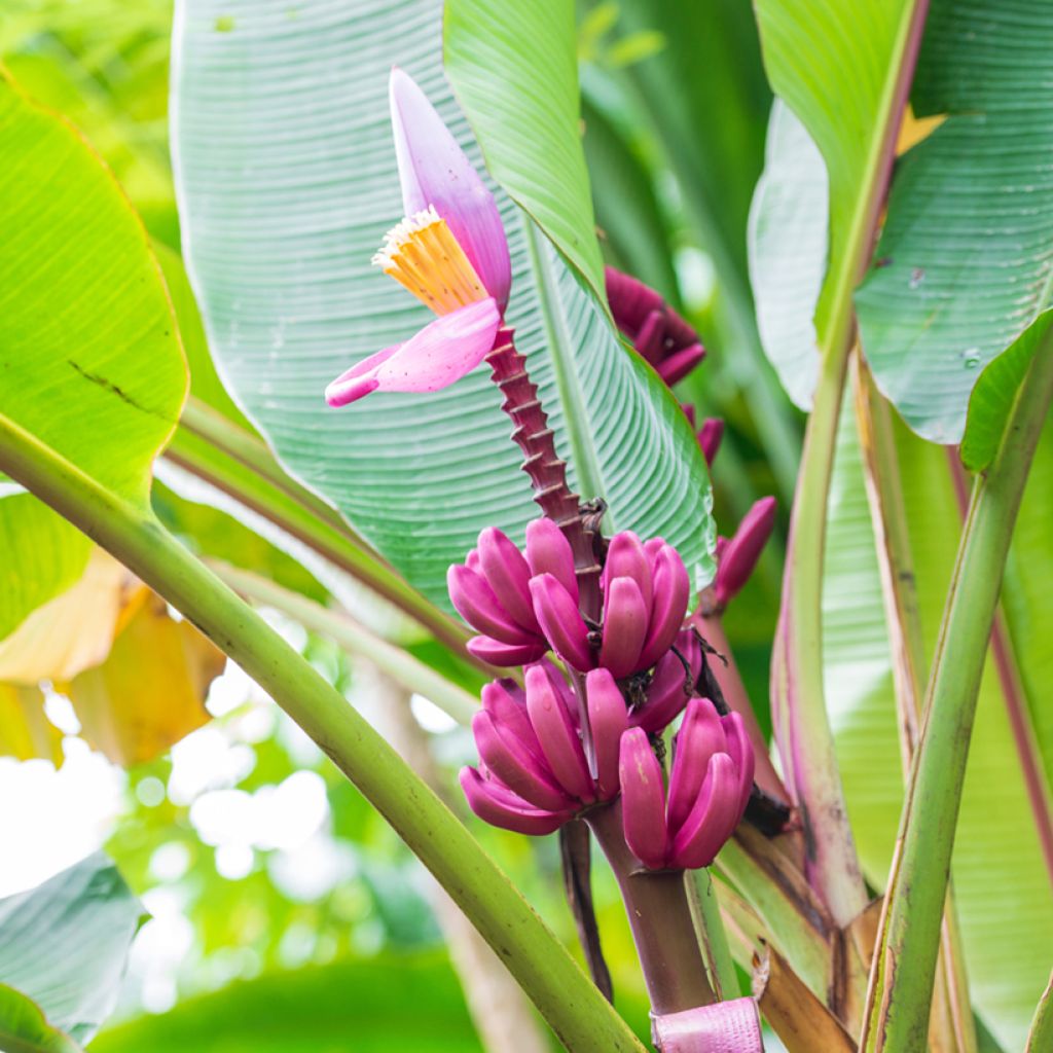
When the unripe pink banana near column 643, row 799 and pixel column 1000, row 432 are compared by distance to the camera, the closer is the unripe pink banana near column 643, row 799.
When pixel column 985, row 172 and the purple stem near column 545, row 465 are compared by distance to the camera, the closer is the purple stem near column 545, row 465.
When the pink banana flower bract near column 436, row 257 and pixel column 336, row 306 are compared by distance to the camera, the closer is the pink banana flower bract near column 436, row 257.
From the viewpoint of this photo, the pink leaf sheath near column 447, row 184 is 0.764 m away.
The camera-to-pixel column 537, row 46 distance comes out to 0.867 m.
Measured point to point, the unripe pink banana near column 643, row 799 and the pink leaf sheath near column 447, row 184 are 0.273 m apart.
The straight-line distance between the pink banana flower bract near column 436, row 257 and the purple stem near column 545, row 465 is 0.100 m.
